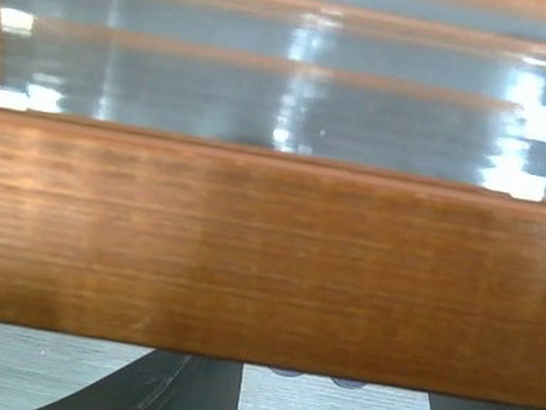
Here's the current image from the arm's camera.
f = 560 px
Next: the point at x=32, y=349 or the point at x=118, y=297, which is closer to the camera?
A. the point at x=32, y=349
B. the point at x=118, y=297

B. the point at x=118, y=297

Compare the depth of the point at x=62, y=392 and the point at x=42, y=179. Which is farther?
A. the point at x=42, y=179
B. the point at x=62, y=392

B. the point at x=62, y=392

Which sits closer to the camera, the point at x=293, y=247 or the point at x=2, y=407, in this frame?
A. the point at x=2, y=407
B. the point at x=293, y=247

B. the point at x=293, y=247

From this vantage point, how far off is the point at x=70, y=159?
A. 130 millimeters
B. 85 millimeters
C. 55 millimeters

B. 85 millimeters

